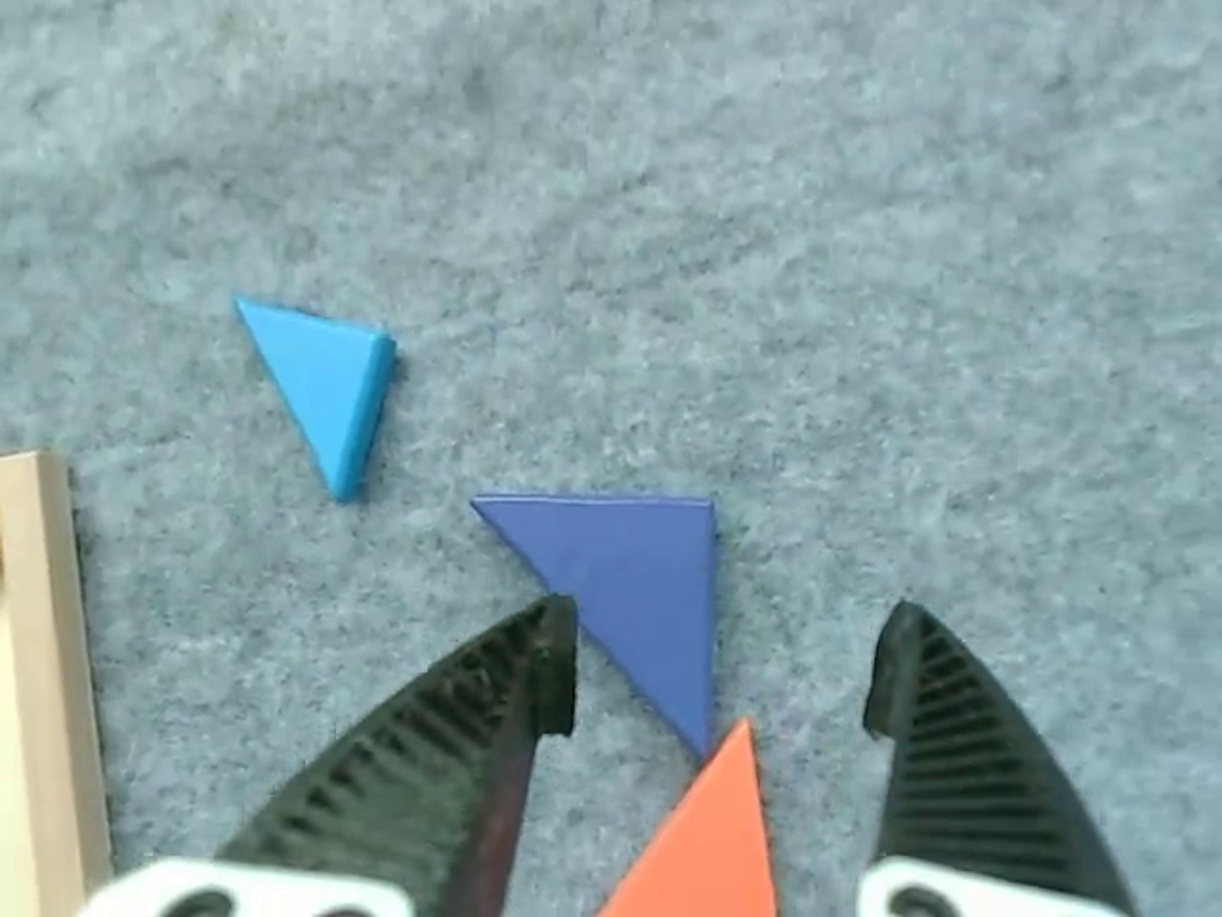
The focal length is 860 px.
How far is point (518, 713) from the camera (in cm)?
10.5
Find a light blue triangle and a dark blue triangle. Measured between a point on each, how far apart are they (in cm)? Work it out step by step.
Light blue triangle: at (329, 363), depth ≈ 17.1 cm
Dark blue triangle: at (634, 558), depth ≈ 16.0 cm
Difference across the image ≈ 7.1 cm
Depth difference = 17.1 − 16.0 = 1.1 cm
Straight-line distance = √(difference across the image² + depth difference²) = √(7.1² + 1.1²) = 7.2 cm
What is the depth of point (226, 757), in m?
0.17
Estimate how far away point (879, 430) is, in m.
0.17
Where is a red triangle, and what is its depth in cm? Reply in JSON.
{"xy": [707, 868], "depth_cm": 15.3}
